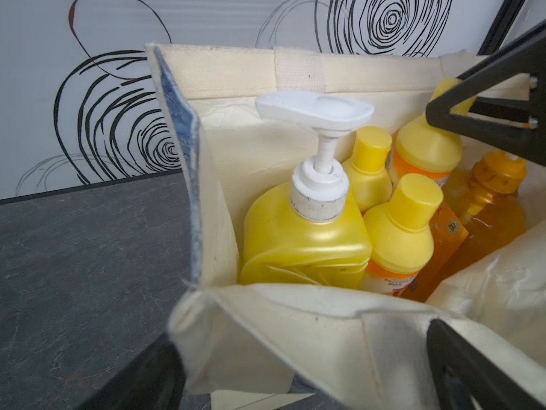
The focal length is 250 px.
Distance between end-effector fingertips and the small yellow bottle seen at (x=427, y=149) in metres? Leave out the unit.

0.15

